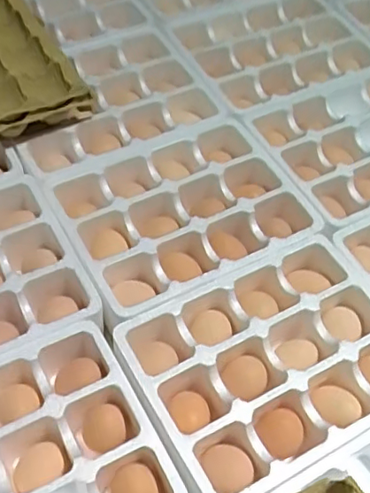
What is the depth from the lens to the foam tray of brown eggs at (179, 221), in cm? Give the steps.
Edge pixels: (83, 262), (276, 169)
Real size across the view ≈ 23.1 cm
Apparent size = √((276 - 83)² + (262 - 169)²) = 214 px
Focal length ≈ 560 px
Depth = focal length · real size / apparent size = 560 · 23.1 / 214 = 60.4 cm
